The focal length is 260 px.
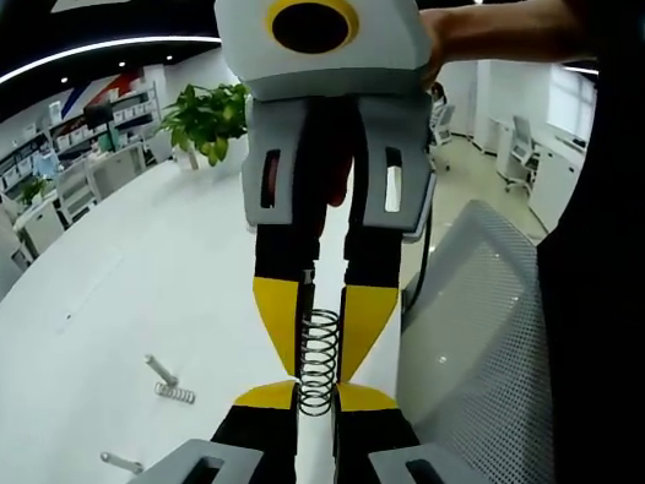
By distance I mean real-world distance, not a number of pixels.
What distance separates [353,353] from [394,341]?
20.7 cm

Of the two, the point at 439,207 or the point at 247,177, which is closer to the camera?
the point at 247,177

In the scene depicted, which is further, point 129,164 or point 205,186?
point 129,164

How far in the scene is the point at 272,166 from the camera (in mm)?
110

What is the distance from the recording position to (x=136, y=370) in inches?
9.60

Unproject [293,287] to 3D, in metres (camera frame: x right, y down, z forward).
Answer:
(-0.012, 0.018, 0.102)

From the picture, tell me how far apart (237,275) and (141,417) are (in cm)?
25.9

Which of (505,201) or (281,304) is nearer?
(281,304)

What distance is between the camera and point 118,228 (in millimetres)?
590

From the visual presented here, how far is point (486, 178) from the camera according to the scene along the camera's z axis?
277.0cm

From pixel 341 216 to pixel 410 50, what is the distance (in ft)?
1.496

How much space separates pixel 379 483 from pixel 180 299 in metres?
0.391

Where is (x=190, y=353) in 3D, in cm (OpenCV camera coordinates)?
(-16.6, 13.7, 27.3)

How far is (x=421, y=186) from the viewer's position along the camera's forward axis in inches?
3.78

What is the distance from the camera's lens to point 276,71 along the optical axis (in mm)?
84

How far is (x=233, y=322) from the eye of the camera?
314mm

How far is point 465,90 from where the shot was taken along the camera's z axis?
12.876ft

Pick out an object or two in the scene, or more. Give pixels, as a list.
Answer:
- spring [318,344]
